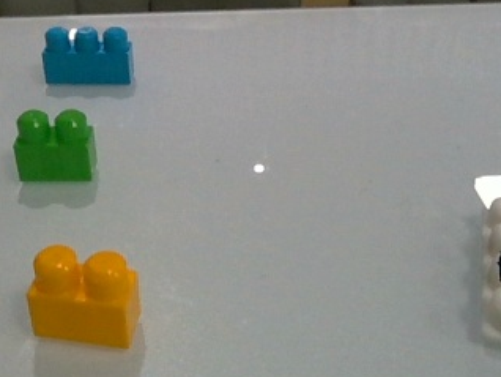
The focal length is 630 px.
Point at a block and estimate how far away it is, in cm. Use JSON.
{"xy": [84, 302], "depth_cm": 38.3}
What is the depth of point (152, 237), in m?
0.49
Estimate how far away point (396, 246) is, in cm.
47.4
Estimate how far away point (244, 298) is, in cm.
43.3
